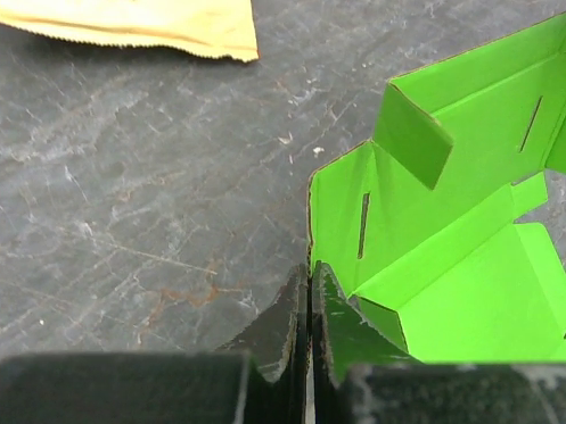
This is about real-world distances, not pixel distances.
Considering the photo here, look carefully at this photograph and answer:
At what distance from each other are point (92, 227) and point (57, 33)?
5.37 inches

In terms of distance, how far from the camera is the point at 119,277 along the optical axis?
24.8cm

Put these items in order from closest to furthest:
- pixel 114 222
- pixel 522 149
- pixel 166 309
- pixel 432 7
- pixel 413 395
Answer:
pixel 413 395, pixel 522 149, pixel 166 309, pixel 114 222, pixel 432 7

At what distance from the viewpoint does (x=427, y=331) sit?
8.57 inches

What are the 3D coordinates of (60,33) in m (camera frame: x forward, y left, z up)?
(0.303, 0.144, 0.117)

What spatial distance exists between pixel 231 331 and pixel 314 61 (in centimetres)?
24.4

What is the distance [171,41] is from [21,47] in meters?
0.108

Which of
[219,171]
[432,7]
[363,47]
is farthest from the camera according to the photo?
[432,7]

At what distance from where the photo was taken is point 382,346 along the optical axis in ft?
0.269

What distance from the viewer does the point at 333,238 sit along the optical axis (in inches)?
6.09

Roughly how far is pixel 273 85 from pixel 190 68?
65 mm

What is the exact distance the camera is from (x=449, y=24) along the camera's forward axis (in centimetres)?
45.6

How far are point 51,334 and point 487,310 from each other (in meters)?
0.228

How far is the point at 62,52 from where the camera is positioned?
1.111 ft

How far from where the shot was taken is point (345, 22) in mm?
425

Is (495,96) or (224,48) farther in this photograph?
(224,48)

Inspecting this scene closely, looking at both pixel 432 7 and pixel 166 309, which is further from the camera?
pixel 432 7

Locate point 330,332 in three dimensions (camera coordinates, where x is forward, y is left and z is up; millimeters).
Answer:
(89, -10, -24)

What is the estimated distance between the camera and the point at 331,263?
161 millimetres

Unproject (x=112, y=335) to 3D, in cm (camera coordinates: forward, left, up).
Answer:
(23.1, 8.6, -6.3)

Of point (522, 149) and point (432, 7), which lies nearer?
point (522, 149)

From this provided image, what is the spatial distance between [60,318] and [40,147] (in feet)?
0.384

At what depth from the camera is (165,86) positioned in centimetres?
33.6
